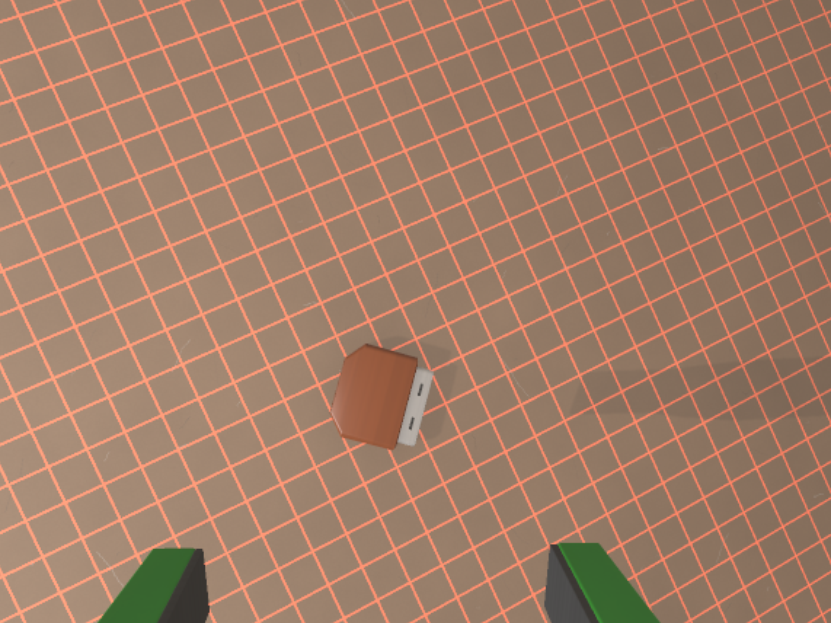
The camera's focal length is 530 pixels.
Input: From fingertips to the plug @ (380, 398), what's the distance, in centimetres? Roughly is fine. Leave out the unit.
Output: 9
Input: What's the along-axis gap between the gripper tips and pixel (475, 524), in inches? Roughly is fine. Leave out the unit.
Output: 4
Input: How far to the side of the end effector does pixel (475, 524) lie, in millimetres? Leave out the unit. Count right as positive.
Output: +40
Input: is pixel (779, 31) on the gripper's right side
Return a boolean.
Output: True
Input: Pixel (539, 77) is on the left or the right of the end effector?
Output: right
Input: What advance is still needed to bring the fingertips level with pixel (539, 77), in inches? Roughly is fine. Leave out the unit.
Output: 6
